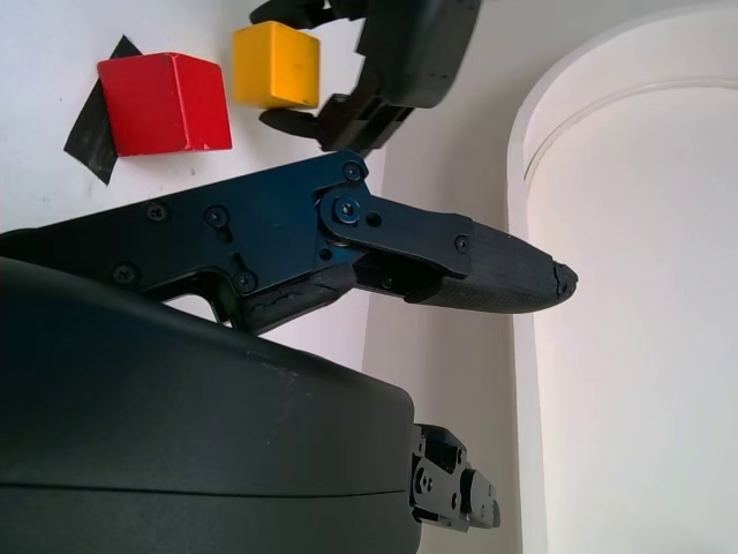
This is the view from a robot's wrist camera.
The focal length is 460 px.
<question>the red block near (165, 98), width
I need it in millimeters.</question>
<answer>64 mm</answer>
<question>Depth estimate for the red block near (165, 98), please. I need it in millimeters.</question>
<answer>237 mm</answer>
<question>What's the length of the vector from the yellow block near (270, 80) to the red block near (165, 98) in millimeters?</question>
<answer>122 mm</answer>
